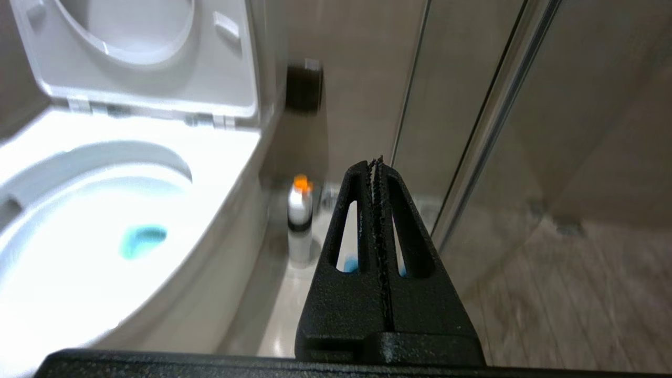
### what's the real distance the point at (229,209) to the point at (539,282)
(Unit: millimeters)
859 millimetres.

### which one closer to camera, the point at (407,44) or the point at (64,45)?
The point at (64,45).

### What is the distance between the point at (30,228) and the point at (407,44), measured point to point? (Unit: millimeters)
834 millimetres.

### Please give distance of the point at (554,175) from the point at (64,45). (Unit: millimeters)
1200 millimetres.

